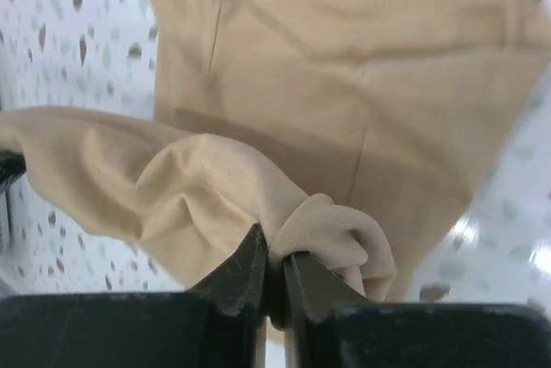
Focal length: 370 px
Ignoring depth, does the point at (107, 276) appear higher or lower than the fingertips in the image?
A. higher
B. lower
B.
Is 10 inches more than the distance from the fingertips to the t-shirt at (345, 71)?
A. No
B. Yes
B.
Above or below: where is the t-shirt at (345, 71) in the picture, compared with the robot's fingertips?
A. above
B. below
A.
